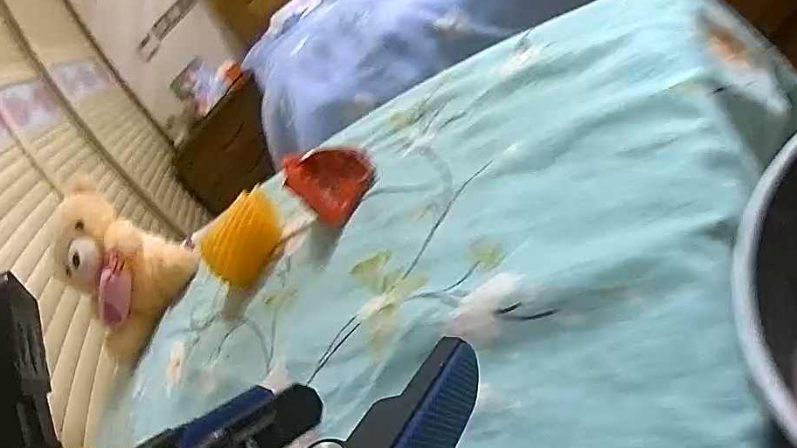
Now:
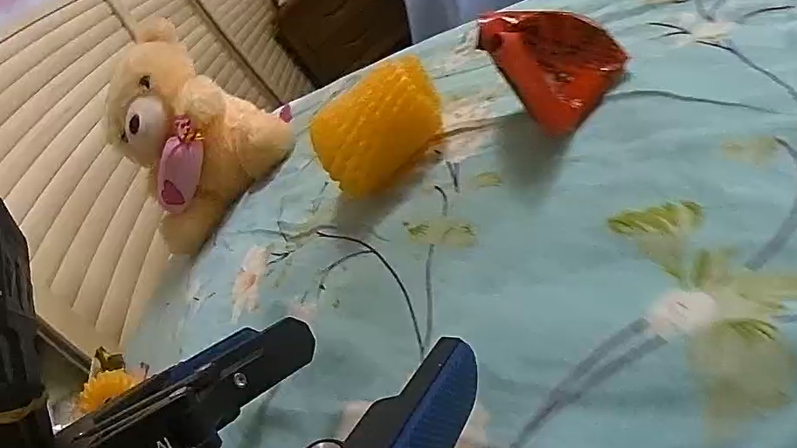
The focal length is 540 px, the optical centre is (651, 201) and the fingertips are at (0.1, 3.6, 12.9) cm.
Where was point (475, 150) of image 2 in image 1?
[299, 245]
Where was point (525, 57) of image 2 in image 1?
[309, 183]
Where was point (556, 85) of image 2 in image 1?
[331, 196]
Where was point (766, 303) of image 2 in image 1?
[404, 293]
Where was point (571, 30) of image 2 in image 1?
[337, 159]
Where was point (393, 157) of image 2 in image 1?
[254, 259]
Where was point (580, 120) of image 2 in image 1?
[348, 214]
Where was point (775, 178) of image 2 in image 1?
[423, 227]
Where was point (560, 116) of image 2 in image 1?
[336, 215]
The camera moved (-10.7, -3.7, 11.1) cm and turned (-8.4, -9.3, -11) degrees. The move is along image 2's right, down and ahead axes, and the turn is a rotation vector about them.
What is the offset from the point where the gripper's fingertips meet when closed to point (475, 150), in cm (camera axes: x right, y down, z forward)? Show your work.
Same point in image 1: (299, 245)
Lens distortion: too large to triangulate
Depth by eye ≈ 23.8 cm
Right of the camera ≈ -8.1 cm
Down from the camera ≈ -2.4 cm
Offset = (right, down, depth) - fingertips = (-8.1, -2.4, 23.8) - (0.1, 3.6, 12.9) = (-8.2, -6.0, 10.9) cm
Between the fingers? no
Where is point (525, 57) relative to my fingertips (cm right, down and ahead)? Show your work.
Same point in image 1: (309, 183)
Lens distortion: too large to triangulate
Depth by eye ≈ 20.4 cm
Right of the camera ≈ -5.0 cm
Down from the camera ≈ -5.7 cm
Offset = (right, down, depth) - fingertips = (-5.0, -5.7, 20.4) - (0.1, 3.6, 12.9) = (-5.1, -9.3, 7.5) cm
Between the fingers? no
